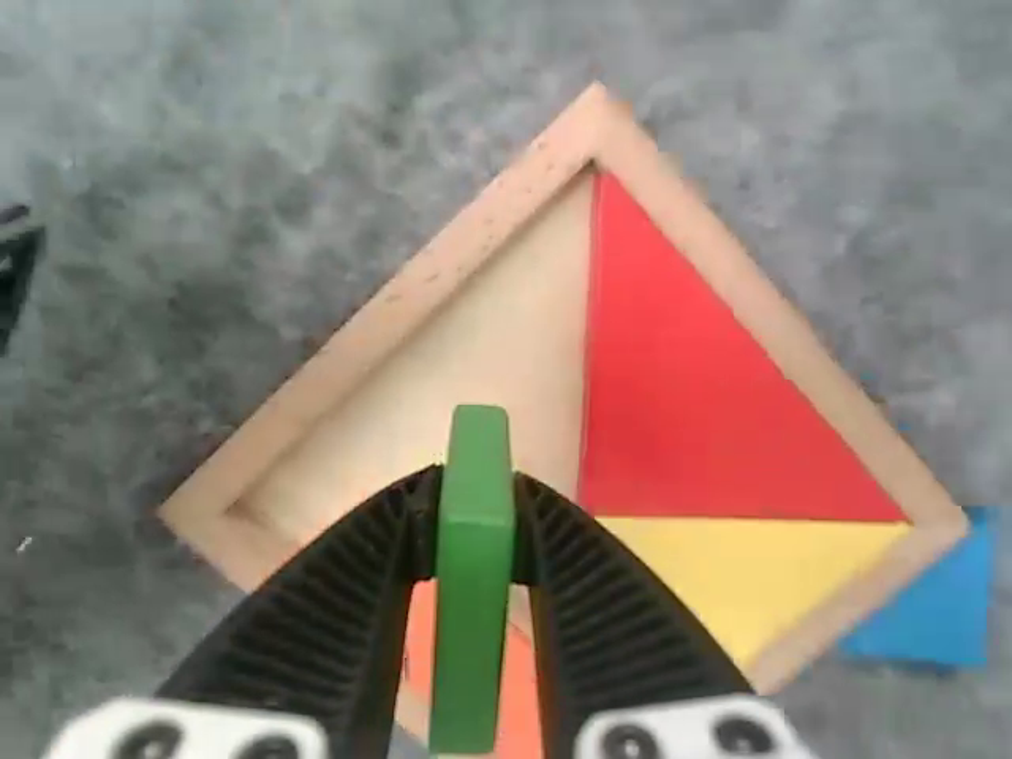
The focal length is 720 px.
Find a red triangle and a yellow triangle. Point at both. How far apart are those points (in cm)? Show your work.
Red triangle: pixel (698, 430), depth ≈ 14.6 cm
Yellow triangle: pixel (750, 576), depth ≈ 15.3 cm
Difference across the image ≈ 3.4 cm
Depth difference = 15.3 - 14.6 = 0.7 cm
Distance = sqrt(difference across the image^2 + depth difference^2) = sqrt(3.4^2 + 0.7^2) = 3.5 cm
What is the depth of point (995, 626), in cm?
16.8
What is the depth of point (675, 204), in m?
0.14
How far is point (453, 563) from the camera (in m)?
0.10
